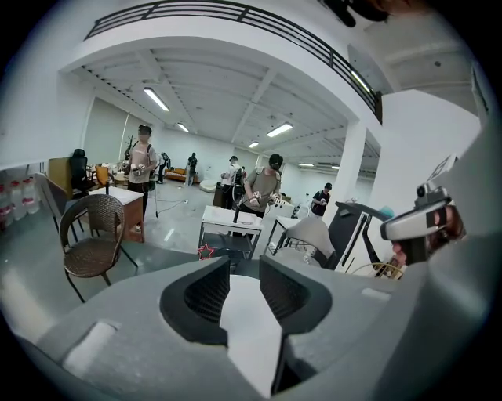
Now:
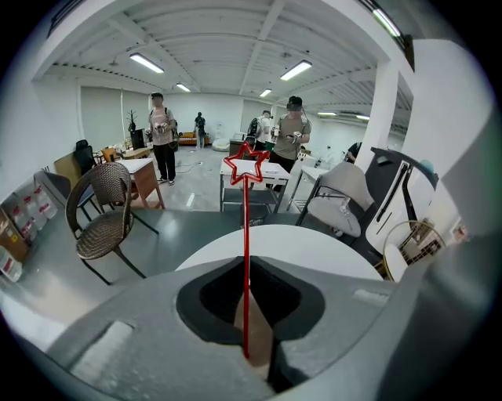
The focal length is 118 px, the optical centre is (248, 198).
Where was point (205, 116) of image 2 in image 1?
[198, 157]
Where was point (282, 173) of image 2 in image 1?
[256, 224]
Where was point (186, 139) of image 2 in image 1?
[176, 174]
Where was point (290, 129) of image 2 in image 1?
[264, 186]
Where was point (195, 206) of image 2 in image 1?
[174, 245]
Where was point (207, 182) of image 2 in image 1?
[188, 222]
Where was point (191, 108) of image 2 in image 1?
[187, 147]
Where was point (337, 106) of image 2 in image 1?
[315, 158]
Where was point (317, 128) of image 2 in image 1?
[296, 178]
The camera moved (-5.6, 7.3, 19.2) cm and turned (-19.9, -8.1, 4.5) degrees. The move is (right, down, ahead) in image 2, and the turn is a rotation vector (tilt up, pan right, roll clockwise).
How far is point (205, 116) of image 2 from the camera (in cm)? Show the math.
Same point in image 1: (198, 157)
Lens distortion: too large to triangulate
Depth by eye ≈ 469.6 cm
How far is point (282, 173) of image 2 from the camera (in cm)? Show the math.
Same point in image 1: (256, 224)
Lens distortion: small
Corrected for the turn = (256, 224) rotated by (19.9, 8.1, -4.5) degrees = (273, 181)
Shift in x = 273 − 282 = -9 px, too small to triangulate
Depth by eye ≈ 119.4 cm
